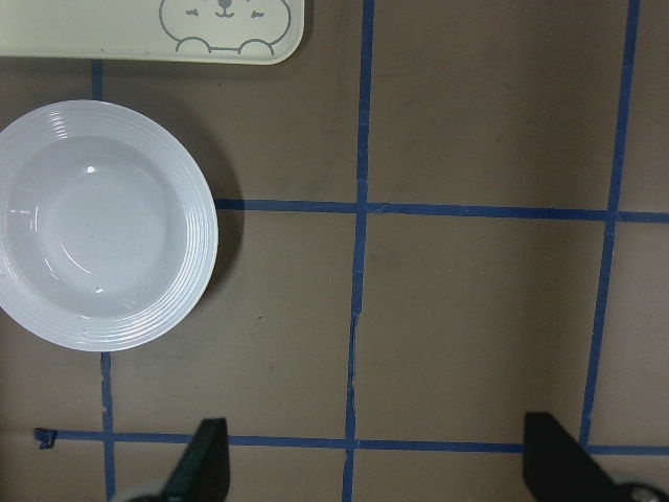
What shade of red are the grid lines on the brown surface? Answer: They aren't red; they're dark blue
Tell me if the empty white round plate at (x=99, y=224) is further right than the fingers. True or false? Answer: False
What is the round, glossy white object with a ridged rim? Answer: A plate
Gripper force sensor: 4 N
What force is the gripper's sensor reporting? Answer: The gripper's force sensor reports 4 N.
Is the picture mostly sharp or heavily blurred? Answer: Mostly sharp
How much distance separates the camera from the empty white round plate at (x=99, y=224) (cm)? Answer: About 45.0 centimetres
